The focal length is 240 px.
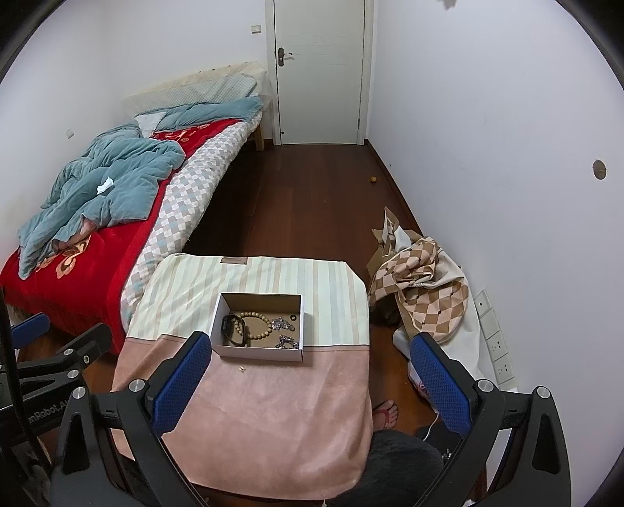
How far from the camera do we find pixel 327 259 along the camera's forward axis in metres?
1.25

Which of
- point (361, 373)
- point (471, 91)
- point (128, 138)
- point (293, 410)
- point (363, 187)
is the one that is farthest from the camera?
point (363, 187)

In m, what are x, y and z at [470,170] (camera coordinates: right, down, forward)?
(0.632, -0.374, 0.741)

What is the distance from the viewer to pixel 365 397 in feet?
1.35

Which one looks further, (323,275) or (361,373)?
(323,275)

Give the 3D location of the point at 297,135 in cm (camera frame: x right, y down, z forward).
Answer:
(-13.3, -131.5, 220.3)

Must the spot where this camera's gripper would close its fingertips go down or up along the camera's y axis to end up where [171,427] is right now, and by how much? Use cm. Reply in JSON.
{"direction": "down", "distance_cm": 2.5}

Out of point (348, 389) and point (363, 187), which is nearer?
point (348, 389)

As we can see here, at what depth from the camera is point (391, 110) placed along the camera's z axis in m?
1.44

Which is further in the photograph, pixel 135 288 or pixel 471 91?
pixel 471 91

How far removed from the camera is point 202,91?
63.85 inches

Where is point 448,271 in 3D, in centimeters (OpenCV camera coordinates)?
(52.4, 2.5, 80.8)

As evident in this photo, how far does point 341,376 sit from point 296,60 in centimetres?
234.6

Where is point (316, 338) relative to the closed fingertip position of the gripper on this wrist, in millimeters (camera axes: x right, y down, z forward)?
(12, 119, 366)

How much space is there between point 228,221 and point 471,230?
1.33 metres

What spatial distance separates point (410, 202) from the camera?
1383mm

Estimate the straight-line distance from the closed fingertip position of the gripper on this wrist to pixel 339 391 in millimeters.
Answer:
362

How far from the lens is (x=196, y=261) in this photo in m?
0.64

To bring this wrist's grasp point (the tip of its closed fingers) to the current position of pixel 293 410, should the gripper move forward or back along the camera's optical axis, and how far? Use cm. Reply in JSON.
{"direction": "forward", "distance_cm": 26.5}

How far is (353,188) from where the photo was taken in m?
1.69

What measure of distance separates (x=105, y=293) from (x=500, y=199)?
4.117ft

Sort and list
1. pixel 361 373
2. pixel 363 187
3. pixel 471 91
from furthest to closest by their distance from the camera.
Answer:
1. pixel 363 187
2. pixel 471 91
3. pixel 361 373

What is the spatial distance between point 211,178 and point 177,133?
0.96m

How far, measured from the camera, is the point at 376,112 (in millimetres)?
1791

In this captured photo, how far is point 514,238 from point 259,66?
2.21 metres

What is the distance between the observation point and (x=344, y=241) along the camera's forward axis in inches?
52.44

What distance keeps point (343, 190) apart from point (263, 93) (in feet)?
3.86
